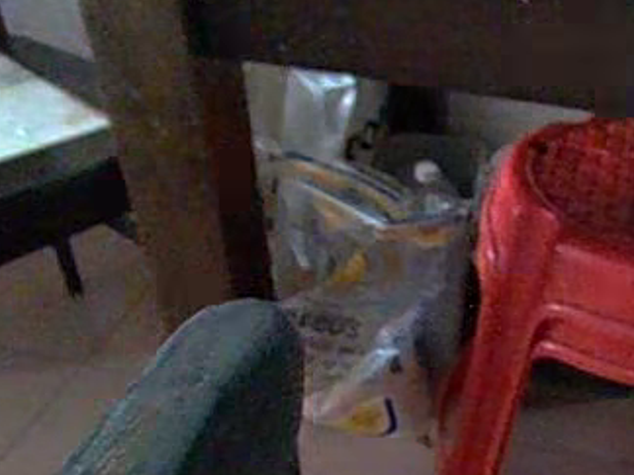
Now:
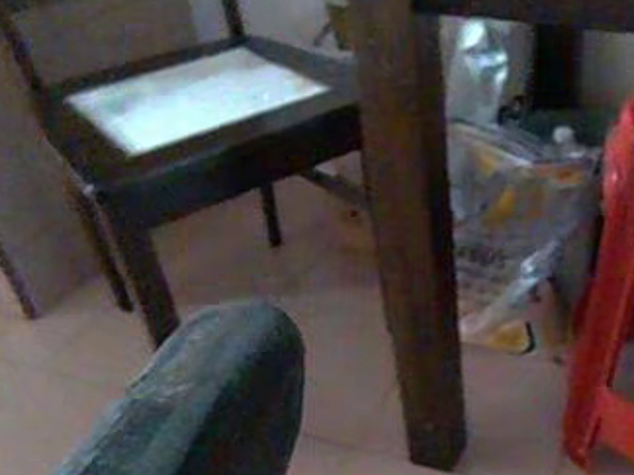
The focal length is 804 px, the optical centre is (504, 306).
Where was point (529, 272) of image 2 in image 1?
[387, 342]
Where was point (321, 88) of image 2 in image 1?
[101, 122]
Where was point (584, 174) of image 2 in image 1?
[453, 231]
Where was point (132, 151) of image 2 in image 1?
out of view
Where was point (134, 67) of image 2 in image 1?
out of view
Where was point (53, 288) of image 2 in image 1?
out of view
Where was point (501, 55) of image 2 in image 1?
[348, 75]
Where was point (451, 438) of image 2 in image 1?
out of view
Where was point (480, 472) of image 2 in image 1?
out of view
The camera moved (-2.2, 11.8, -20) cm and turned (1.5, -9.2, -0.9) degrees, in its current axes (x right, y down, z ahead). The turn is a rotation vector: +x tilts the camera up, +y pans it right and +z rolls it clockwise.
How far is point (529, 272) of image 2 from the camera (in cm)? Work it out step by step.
Same point in image 1: (387, 342)
Lens distortion: small
Without the rotation = (387, 342) rotated by (-1.5, 9.2, 0.9) degrees = (516, 362)
Shift in y = 362 − 272 = 90 px
Pixels from centre = 362 − 306 = 56 px
Depth = (focal length × move down − pixels from centre × move ahead) ÷ shift = (804 × 11.8 − 56 × (-20)) ÷ 90 = (9487.2 − (-1120)) ÷ 90 = 10607.2 ÷ 90 = 117.9 cm
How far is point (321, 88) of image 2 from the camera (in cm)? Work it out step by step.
Same point in image 1: (101, 122)
Lens distortion: small
Without the rotation = (101, 122) rotated by (-1.5, 9.2, 0.9) degrees = (256, 150)
Shift in x = 256 − 321 = -65 px
Pixels from centre = 256 − 504 = -248 px
Depth = (focal length × move right − pixels from centre × move ahead) ÷ shift = (804 × (-2.2) − (-248) × (-20)) ÷ (-65) = (-1768.8 − 4960) ÷ (-65) = -6728.8 ÷ (-65) = 103.5 cm
